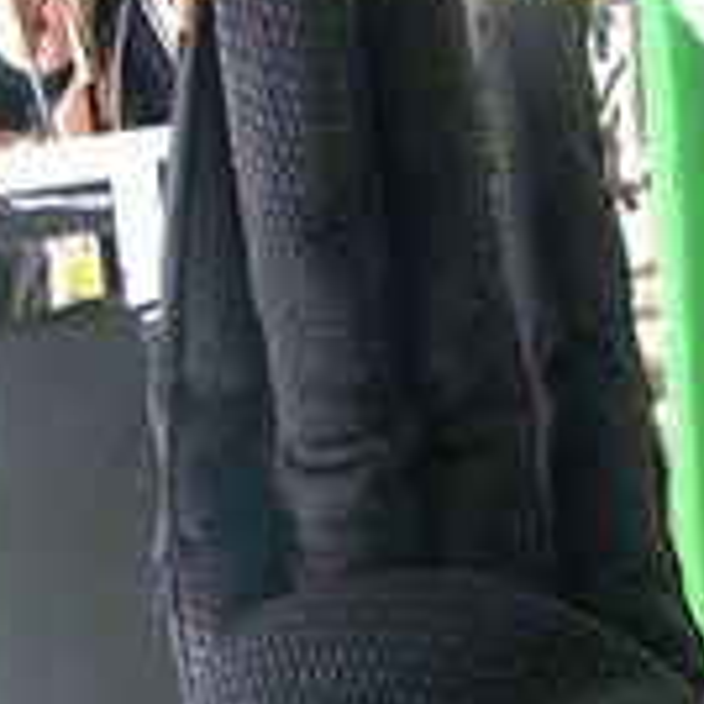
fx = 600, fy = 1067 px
When point [701, 591] and point [97, 386] are compared by distance to the camera, the closer is point [97, 386].
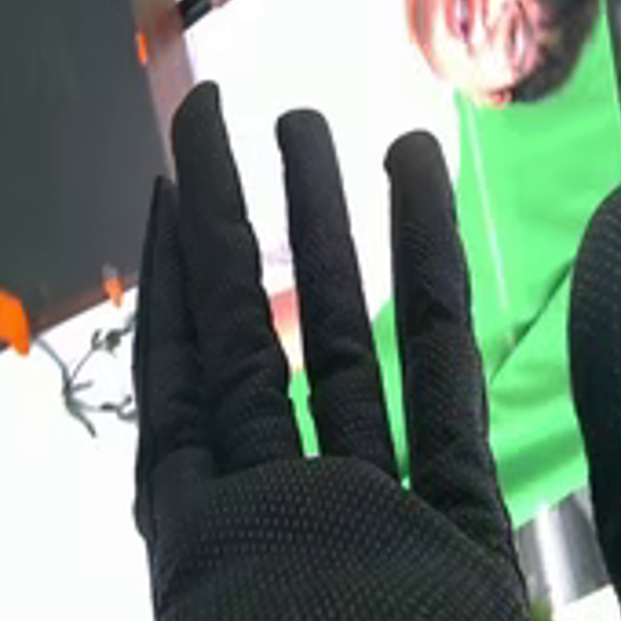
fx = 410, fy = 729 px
When point [111, 378] and point [513, 385] are compared by distance to the camera, the closer is point [111, 378].
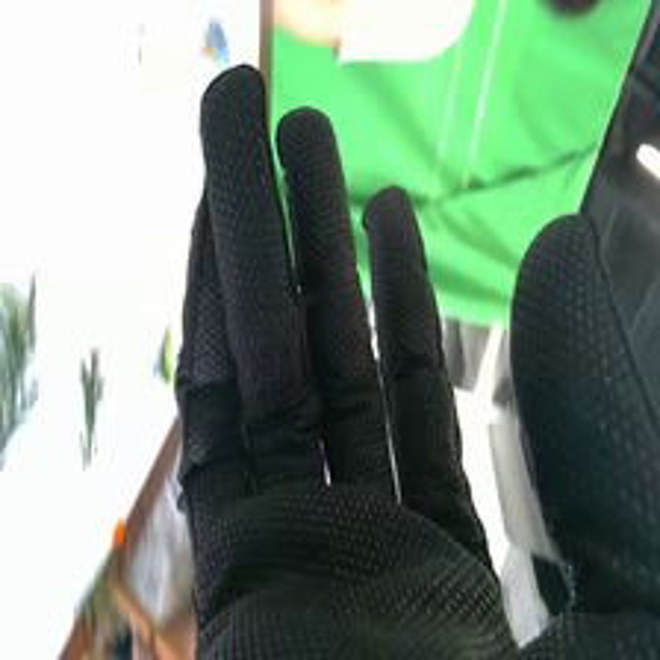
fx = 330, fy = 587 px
When point [78, 104] and point [461, 119] are compared by distance to the camera, the closer is point [78, 104].
